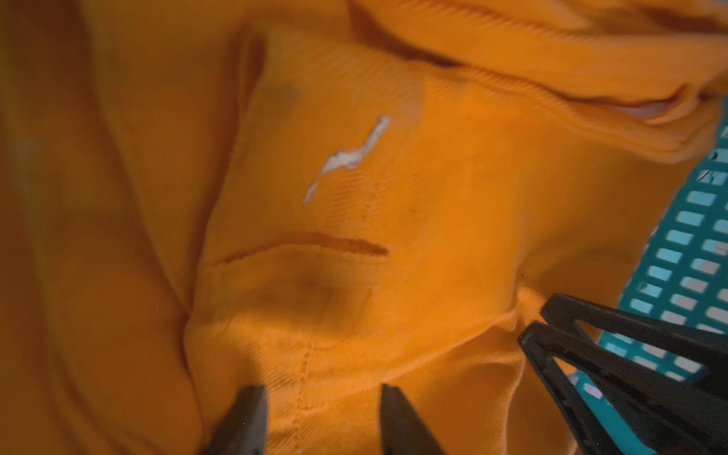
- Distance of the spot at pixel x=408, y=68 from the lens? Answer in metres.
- 0.087 m
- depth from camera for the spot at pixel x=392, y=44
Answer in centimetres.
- 8.9 cm
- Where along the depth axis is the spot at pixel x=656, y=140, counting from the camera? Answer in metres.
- 0.135 m
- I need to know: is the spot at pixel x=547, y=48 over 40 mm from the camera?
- yes
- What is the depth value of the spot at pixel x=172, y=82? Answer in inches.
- 2.8 in
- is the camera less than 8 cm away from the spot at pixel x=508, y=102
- no
